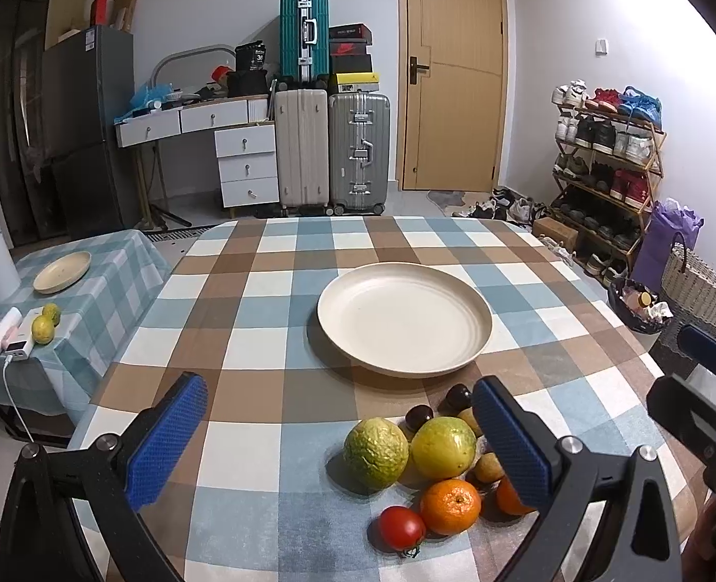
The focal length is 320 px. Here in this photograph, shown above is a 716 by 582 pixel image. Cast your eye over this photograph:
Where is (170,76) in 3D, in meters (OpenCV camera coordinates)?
(-1.484, -1.731, 1.780)

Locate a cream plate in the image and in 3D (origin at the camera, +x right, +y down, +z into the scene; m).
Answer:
[404, 332], at (0.058, 0.051, 0.390)

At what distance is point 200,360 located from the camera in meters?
0.34

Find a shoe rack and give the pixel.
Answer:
(605, 177)

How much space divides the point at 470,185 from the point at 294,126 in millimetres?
2089

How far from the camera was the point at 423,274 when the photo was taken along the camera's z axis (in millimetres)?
487

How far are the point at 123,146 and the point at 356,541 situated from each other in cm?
245.8

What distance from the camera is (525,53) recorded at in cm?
213.8

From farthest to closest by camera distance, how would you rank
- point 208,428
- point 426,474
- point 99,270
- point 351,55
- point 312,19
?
point 351,55, point 312,19, point 99,270, point 208,428, point 426,474

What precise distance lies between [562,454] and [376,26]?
3058 millimetres

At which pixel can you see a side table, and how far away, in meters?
(104, 270), 0.649 meters

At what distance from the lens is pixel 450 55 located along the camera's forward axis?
7.394 ft

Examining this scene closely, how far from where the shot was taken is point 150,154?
82.34 inches

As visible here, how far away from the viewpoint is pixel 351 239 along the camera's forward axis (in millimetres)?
634

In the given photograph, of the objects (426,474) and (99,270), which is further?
(99,270)

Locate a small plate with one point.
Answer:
(62, 271)

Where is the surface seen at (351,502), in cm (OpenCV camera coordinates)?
(-0.3, 17.6, 22.1)

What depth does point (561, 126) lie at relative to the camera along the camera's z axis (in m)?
1.60

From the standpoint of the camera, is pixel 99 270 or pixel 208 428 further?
pixel 99 270

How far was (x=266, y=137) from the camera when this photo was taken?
1.71m

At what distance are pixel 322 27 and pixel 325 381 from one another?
77.92 inches
